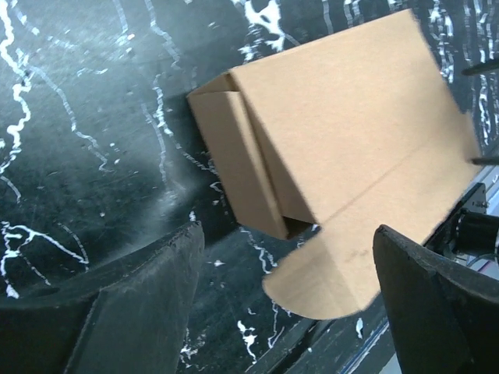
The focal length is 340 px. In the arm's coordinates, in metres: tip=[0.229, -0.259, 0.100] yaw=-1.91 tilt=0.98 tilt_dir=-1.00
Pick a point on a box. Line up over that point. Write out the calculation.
Box: pixel (338, 134)
Going straight down, the gripper lands at: (193, 201)
Offset right in the image ~ 0.052 m
Offset up in the image ~ 0.042 m
Image right, in the arm's axes = (cos(yaw), sin(yaw)) = (cos(-1.91), sin(-1.91)) = (-0.333, -0.943)
Image up, in the arm's axes = (-sin(yaw), cos(yaw)) = (0.943, -0.333)
Move = offset right * image right + offset up * image up = 0.052 * (-0.333, -0.943) + 0.042 * (0.943, -0.333) = (0.022, -0.063) m
New position = tip + move = (0.229, -0.259) + (0.022, -0.063) = (0.251, -0.322) m
Length of the move = sqrt(0.022**2 + (-0.063)**2) = 0.067 m
Lined up to begin with (within 0.02 m)? 0.067 >= 0.02, so no
